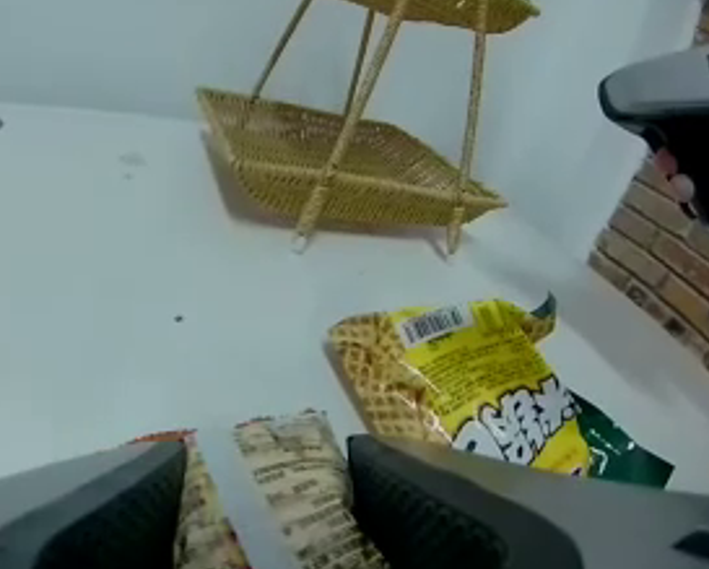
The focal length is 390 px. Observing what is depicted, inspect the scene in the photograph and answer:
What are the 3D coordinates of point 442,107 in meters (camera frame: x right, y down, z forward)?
(0.165, -0.309, 0.667)

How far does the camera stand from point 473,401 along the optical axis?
170mm

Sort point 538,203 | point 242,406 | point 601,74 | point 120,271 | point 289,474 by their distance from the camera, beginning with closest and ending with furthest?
point 289,474 < point 242,406 < point 120,271 < point 601,74 < point 538,203

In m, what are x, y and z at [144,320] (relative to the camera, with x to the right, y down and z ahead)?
(-0.100, 0.019, 0.170)

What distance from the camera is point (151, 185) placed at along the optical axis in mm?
276

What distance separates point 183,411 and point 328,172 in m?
0.17

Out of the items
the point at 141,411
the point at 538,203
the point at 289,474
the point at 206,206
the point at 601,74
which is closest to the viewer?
the point at 289,474

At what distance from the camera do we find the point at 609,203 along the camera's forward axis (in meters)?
0.83

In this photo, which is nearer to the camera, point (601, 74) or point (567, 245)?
point (601, 74)

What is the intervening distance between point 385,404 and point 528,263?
0.32 metres

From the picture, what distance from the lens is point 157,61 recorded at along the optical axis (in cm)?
41.0

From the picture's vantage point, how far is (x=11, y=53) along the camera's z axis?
308 mm

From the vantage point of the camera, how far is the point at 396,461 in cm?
8.4

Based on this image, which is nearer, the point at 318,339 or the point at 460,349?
the point at 460,349

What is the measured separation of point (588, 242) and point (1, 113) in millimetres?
1099

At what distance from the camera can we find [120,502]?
0.189 ft

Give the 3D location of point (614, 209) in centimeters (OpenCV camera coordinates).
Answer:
(59.7, -15.9, 84.6)

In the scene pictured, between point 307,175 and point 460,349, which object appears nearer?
point 460,349

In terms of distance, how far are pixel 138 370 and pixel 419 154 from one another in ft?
1.26

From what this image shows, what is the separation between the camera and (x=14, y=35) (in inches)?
11.73

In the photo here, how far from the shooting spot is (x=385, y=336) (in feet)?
0.59

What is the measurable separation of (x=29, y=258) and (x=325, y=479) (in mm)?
193

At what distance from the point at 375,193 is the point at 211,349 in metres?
0.17
